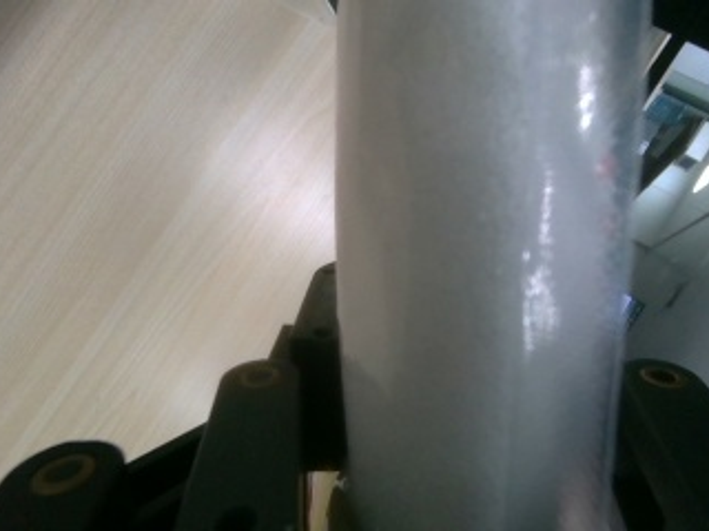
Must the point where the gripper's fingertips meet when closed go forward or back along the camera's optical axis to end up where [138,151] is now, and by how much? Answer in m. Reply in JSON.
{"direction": "forward", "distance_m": 0.100}

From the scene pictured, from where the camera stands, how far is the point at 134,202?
0.227 metres

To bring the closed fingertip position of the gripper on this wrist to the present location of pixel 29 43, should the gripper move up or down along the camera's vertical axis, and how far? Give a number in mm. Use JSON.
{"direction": "up", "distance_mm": 75}

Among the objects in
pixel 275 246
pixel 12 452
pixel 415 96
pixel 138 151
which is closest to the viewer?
pixel 415 96

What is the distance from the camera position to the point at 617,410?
68mm

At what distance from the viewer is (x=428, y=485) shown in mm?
63

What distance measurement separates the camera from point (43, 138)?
0.174 metres

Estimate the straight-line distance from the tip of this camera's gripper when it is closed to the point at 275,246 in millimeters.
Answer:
277

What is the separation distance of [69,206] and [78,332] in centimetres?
7.7

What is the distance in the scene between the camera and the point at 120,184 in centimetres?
21.5

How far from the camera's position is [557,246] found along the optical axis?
0.058m

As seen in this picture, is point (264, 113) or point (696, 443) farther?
point (264, 113)

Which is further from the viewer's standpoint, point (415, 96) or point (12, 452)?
point (12, 452)

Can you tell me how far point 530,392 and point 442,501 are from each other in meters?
0.019

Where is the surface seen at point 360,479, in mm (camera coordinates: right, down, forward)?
(1, 31, 70)

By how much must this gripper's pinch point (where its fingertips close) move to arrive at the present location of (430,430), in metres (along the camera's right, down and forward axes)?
(-0.007, 0.015, -0.050)

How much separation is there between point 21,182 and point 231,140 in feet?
0.340

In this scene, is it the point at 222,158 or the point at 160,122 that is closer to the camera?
the point at 160,122

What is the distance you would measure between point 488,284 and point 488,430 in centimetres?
1.9

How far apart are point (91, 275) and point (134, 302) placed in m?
0.040

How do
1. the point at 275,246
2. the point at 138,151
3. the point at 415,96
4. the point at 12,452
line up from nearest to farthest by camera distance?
the point at 415,96 < the point at 138,151 < the point at 12,452 < the point at 275,246

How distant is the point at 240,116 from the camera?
0.832ft

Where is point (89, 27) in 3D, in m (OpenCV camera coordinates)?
(-0.088, -0.079, 0.165)

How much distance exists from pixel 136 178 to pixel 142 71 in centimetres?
4.8

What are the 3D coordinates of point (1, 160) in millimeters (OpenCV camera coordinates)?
(-117, -35, 167)

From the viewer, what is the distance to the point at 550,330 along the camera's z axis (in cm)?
5.9

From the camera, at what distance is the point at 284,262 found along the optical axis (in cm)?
40.8
